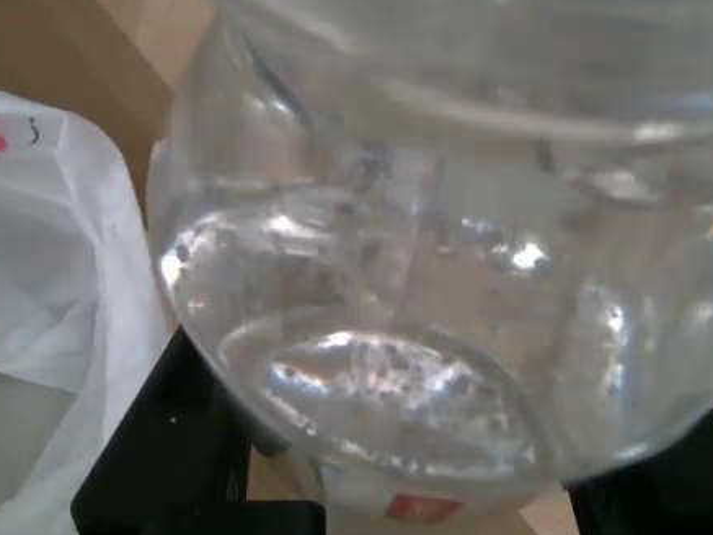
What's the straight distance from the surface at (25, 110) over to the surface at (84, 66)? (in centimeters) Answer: The distance is about 18.3 cm.
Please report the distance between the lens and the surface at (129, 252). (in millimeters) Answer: Its depth is about 273 mm.
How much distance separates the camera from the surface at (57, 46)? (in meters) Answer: Somewhere near 0.390 m.
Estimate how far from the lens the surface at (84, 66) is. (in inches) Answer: About 15.6 in.
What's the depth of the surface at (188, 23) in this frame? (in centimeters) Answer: About 38.4 cm from the camera.
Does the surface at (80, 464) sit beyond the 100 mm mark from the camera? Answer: Yep
